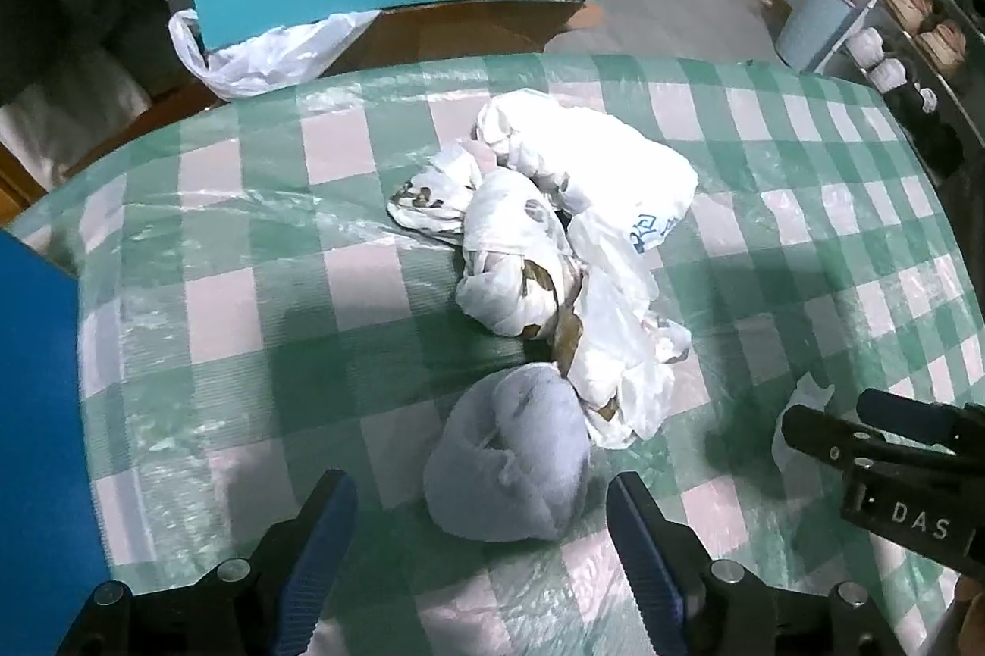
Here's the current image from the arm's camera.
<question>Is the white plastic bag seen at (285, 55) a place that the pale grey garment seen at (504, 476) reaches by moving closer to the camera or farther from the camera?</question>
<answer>Farther</answer>
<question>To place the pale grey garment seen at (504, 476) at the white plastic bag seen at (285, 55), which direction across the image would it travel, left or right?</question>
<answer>Left</answer>
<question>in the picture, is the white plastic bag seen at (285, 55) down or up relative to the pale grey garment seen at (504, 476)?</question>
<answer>Up</answer>
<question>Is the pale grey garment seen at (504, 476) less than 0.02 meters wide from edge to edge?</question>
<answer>No</answer>
